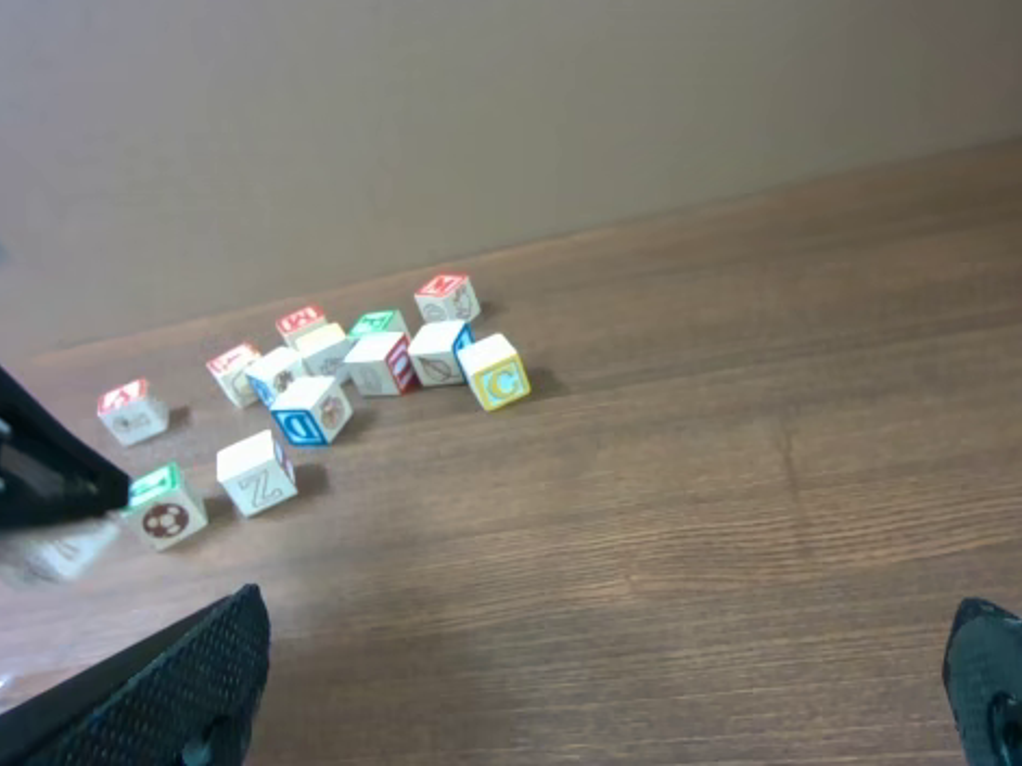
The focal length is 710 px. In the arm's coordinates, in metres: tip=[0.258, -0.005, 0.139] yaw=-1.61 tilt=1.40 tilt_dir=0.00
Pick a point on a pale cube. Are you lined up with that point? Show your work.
Pale cube: pixel (313, 409)
Going straight down, the gripper lands: below the picture
Offset right in the picture ≈ -0.207 m
Offset up in the picture ≈ 0.267 m
Picture right, in the arm's axes = (cos(yaw), sin(yaw)) = (cos(-1.61), sin(-1.61)) = (-0.039, -0.999)
Picture up, in the arm's axes = (-sin(yaw), cos(yaw)) = (0.999, -0.039)
Move = offset right * picture right + offset up * picture up = -0.207 * (-0.039, -0.999) + 0.267 * (0.999, -0.039) = (0.275, 0.196) m
Target = tip + move = (0.258, -0.005) + (0.275, 0.196) = (0.533, 0.191) m
Length of the move = sqrt(0.275^2 + 0.196^2) = 0.338 m
Lined up (within 0.02 m)? 0.338 >= 0.02, so no
